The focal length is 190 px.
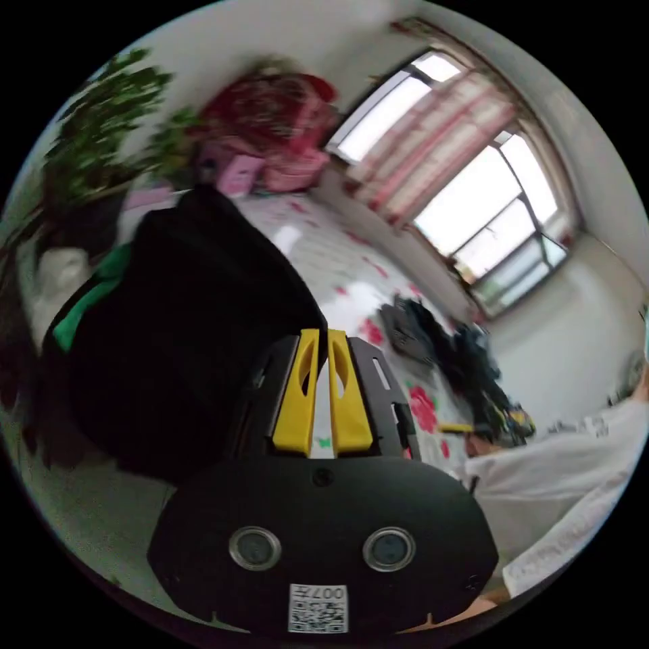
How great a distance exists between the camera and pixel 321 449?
1.195 feet

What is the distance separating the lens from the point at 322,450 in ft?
1.19
